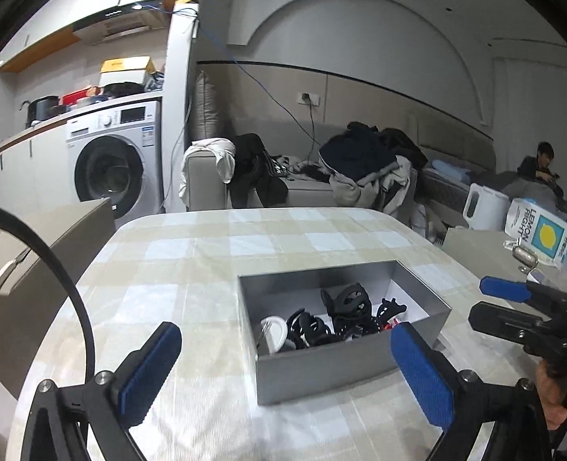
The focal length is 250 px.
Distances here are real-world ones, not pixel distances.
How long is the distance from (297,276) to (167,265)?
21.8 cm

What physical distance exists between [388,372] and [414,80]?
8.584 feet

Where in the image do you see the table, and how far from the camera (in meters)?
[189,246], 0.404 meters

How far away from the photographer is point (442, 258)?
428 mm

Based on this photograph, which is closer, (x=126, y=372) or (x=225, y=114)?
(x=126, y=372)

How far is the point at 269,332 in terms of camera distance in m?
0.205

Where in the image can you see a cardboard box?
[26,262]

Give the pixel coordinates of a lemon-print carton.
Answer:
(541, 234)

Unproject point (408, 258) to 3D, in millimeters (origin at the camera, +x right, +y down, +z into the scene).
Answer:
(234, 48, 417)

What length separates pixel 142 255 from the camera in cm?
36.3

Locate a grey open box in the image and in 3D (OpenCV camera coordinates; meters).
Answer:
(325, 372), at (0.031, 0.104, 0.157)

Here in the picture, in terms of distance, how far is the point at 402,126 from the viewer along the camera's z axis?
2.002m

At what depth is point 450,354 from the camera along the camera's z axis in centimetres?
20.3

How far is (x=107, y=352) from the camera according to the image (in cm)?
17.9

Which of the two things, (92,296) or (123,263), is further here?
(123,263)

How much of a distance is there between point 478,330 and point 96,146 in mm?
1540

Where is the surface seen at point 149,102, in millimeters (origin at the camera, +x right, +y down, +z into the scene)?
(-705, -699, 1044)

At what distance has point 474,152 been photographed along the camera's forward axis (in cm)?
222.7

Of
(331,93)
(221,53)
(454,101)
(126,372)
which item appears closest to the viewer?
(126,372)

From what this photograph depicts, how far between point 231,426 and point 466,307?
1.147 ft

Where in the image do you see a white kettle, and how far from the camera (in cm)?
[485, 210], 74.2 cm

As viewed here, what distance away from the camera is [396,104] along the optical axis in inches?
75.56
